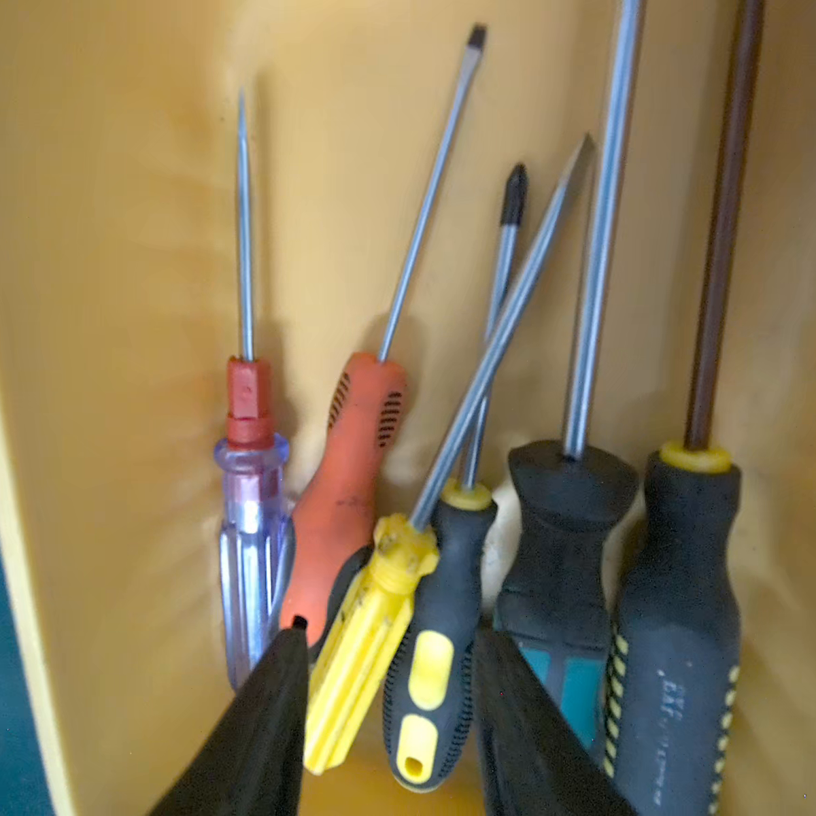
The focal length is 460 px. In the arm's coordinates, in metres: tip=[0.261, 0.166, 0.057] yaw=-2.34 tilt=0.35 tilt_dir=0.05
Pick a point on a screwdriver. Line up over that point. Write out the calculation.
Screwdriver: at (441, 633)
Spot straight below the gripper: (413, 595)
Gap right in the picture: about 0.008 m
Gap up in the picture: about -0.009 m
Picture right, in the arm's axes = (cos(yaw), sin(yaw)) = (cos(-2.34), sin(-2.34)) = (-0.696, -0.718)
Picture up, in the arm's axes = (-sin(yaw), cos(yaw)) = (0.718, -0.696)
Move = gap right * picture right + gap up * picture up = 0.008 * (-0.696, -0.718) + (-0.009) * (0.718, -0.696) = (-0.012, 0.001) m
New position = tip + move = (0.261, 0.166) + (-0.012, 0.001) = (0.249, 0.167) m
Distance to move = sqrt((-0.012)^2 + 0.001^2) = 0.012 m
Lined up before the move (within 0.02 m)? 0.012 < 0.02, so yes
